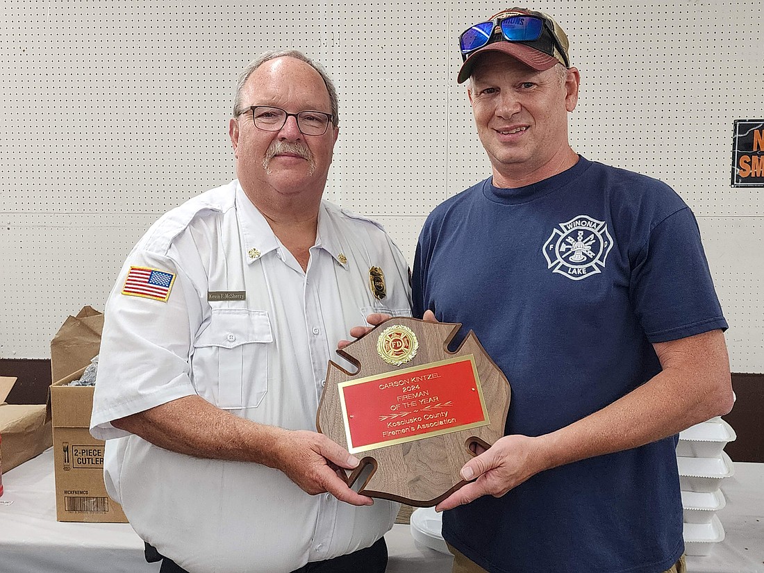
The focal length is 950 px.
So how far away from us is the baseball cap at (521,48) in this picture?

Around 1.40 metres.

Checking: how far is the cardboard box at (78,457) from the red plaque plate at (412,403)?

Around 0.74 metres.

Does the red plaque plate lie beyond 0.6 metres of the camera? True or false?

True.

Now find how far the baseball cap at (521,48) is from pixel (528,397).

Around 0.51 metres.

